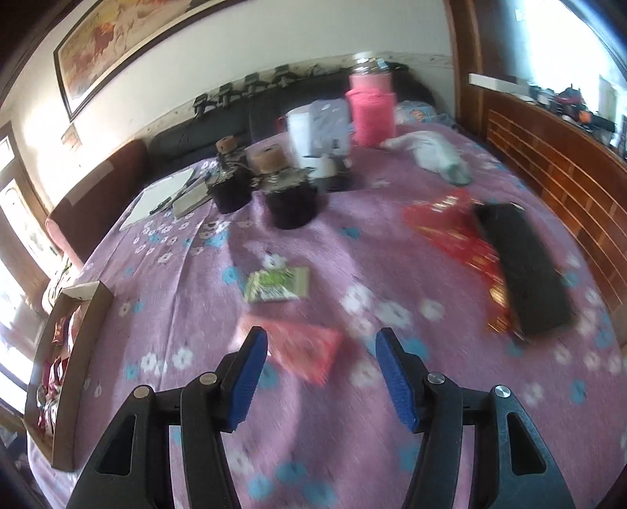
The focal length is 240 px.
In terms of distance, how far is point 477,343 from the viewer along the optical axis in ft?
0.492

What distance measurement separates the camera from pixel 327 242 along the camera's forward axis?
0.246 meters

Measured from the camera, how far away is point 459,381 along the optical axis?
0.447ft

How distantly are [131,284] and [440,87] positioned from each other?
1.815 metres

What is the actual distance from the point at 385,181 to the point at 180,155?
1488mm

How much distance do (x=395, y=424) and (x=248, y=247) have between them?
229 mm

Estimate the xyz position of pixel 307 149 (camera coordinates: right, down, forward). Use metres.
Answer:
(-0.018, -0.164, 0.301)

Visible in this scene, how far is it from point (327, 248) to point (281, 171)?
0.114 m

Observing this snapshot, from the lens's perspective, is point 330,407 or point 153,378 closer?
point 330,407

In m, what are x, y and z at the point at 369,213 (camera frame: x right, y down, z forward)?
(0.055, -0.062, 0.262)

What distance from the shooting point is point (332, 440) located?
0.424 ft

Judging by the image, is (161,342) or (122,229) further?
(122,229)

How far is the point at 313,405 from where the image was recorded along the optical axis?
0.148 metres

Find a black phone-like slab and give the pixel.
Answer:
(521, 270)

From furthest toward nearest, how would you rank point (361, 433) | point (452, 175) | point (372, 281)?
point (452, 175)
point (372, 281)
point (361, 433)

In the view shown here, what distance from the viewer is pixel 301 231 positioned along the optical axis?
0.891 feet

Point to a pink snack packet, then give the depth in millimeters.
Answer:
(302, 349), 165 millimeters

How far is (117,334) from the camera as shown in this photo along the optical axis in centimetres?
22.3

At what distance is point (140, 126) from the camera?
1223 millimetres

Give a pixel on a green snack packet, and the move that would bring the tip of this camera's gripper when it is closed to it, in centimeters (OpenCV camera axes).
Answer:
[278,286], offset (-3.9, -2.1, 9.2)
